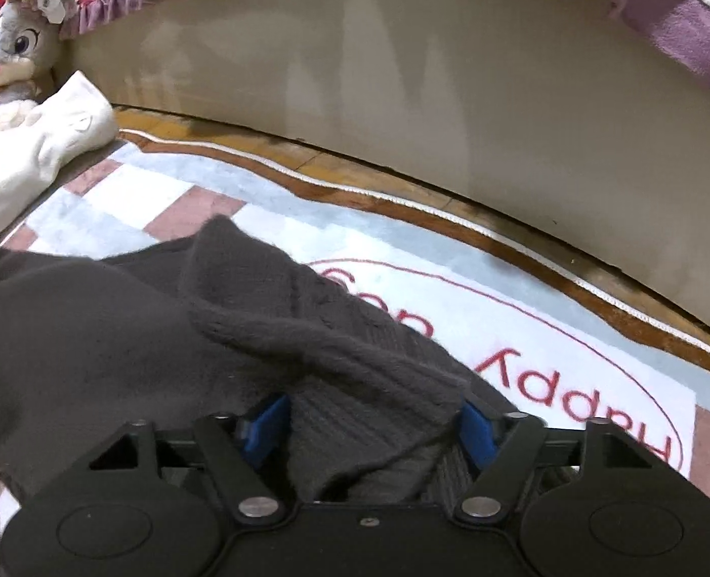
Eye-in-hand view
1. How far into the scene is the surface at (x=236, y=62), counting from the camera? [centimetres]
31.2
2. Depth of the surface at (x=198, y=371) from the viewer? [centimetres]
14.0
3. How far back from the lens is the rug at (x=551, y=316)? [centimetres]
20.6
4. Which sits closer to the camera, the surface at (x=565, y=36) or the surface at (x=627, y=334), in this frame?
surface at (x=565, y=36)
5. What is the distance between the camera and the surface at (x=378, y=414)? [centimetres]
12.4
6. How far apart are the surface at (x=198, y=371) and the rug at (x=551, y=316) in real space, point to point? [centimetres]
19.4
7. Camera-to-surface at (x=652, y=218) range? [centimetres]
19.1
